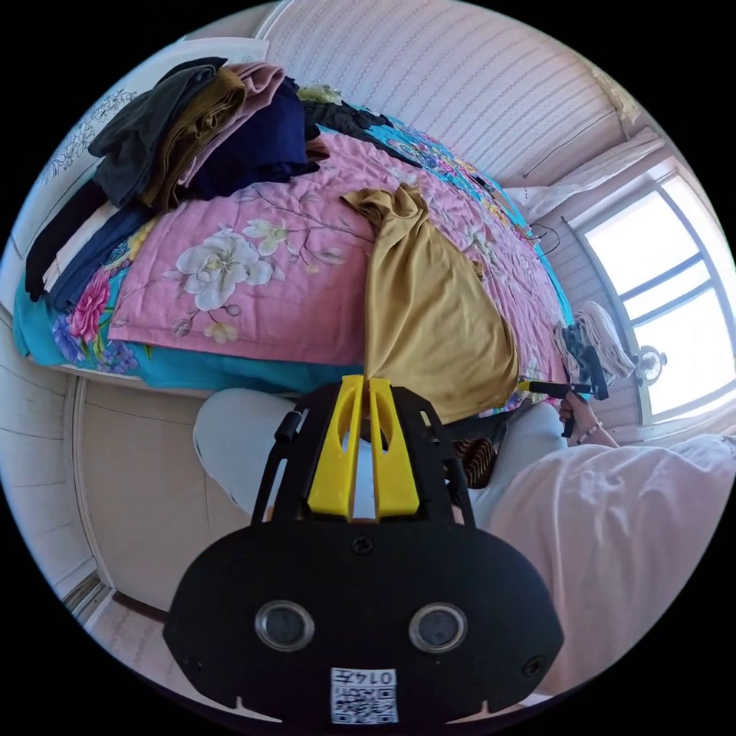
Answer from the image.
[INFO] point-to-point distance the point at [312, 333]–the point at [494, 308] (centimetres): 49.3
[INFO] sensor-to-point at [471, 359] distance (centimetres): 43.2
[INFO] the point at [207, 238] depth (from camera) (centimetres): 23.1
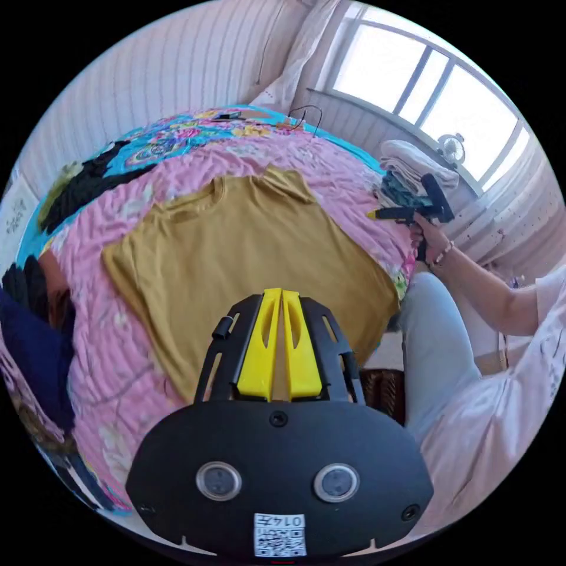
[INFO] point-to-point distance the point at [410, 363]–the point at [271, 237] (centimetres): 49.5
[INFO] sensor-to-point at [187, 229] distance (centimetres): 33.9
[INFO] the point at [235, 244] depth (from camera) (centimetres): 34.8
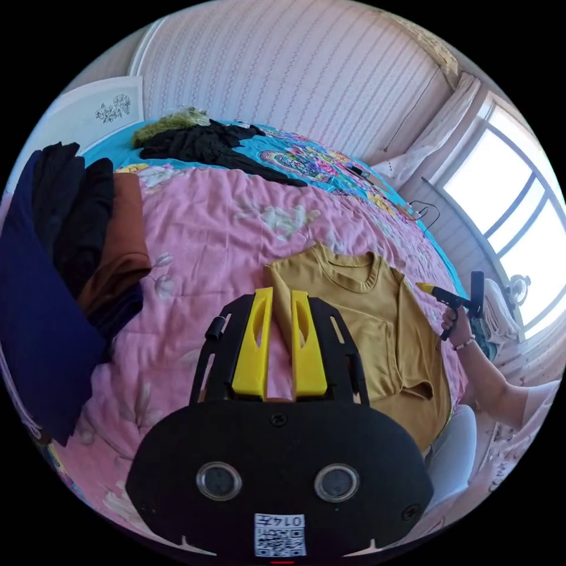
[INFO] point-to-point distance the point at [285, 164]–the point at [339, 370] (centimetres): 80.7
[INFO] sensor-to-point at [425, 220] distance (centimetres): 148.8
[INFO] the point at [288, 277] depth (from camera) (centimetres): 29.1
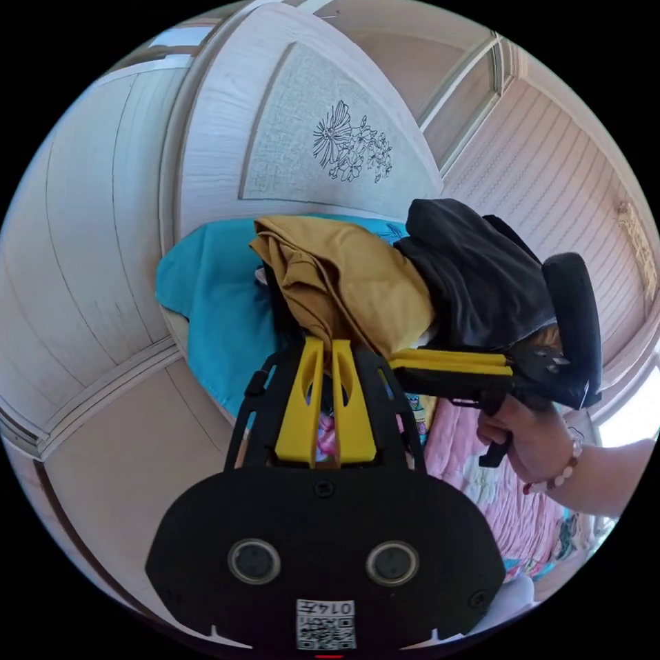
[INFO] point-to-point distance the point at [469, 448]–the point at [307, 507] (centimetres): 42.2
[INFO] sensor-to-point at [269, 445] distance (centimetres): 6.0
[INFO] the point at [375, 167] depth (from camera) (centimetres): 63.1
